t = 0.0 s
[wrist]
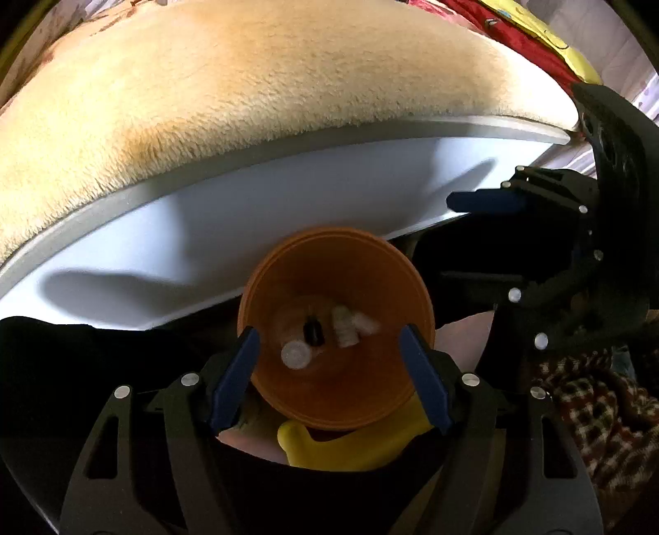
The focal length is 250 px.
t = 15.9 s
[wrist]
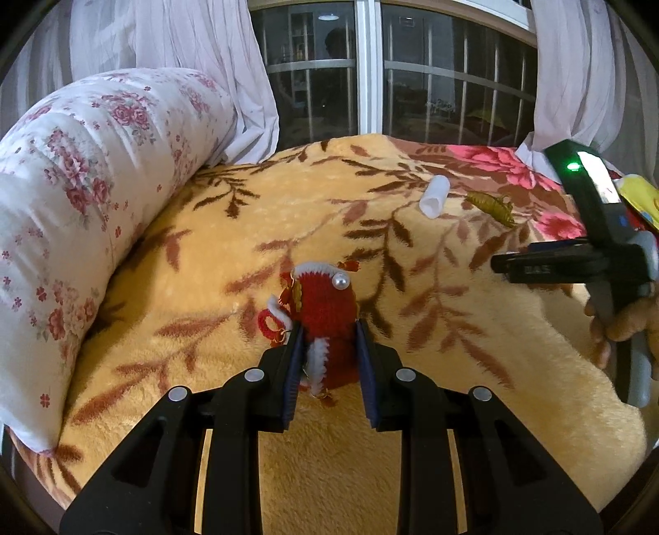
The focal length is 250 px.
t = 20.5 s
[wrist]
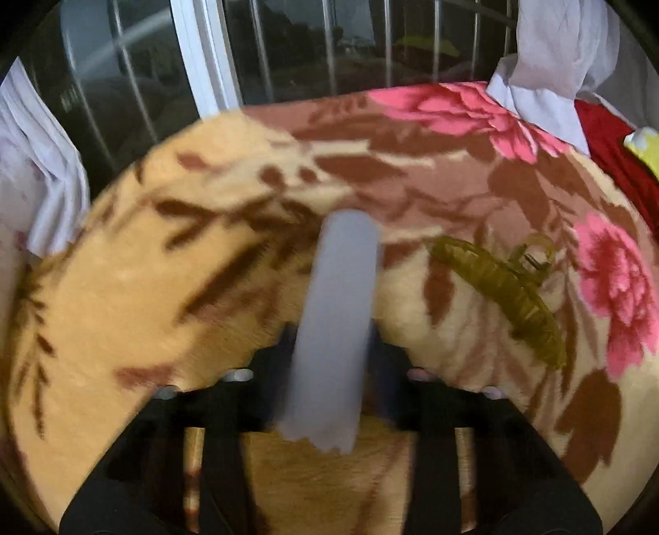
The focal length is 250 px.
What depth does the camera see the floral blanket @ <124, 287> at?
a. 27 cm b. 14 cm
b.
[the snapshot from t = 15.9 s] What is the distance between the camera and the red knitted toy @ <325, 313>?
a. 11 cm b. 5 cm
a.
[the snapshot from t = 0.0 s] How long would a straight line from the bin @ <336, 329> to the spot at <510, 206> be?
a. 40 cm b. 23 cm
a.
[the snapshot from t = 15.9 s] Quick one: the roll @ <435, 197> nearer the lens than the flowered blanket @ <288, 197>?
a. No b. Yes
b.
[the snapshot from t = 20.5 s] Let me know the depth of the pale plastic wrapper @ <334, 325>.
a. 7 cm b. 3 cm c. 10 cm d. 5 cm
c.
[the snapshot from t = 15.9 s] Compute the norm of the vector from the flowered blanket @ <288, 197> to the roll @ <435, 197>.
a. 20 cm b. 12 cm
a.
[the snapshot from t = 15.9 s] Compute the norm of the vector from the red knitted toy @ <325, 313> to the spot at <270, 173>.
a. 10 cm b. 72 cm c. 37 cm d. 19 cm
c.
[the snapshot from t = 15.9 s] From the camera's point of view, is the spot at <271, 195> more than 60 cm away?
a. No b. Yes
a.
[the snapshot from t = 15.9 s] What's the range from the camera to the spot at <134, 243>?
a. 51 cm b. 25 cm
b.
